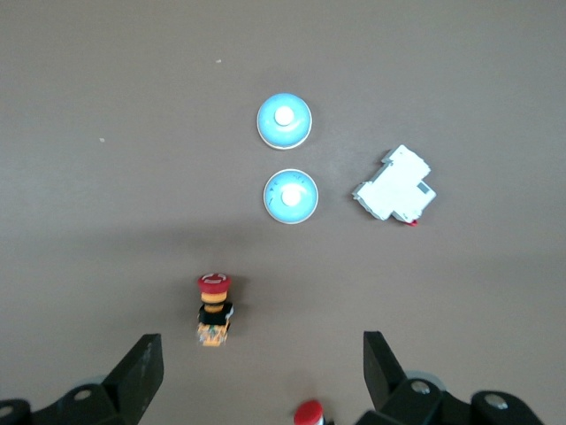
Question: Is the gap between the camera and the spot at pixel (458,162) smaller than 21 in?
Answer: yes

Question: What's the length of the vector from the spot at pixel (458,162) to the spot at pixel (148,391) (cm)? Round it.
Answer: It's about 40 cm.

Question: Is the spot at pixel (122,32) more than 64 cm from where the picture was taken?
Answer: no

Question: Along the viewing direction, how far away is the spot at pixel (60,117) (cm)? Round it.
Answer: Maybe 40 cm.

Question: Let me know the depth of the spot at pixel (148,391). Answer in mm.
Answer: Its depth is about 133 mm.

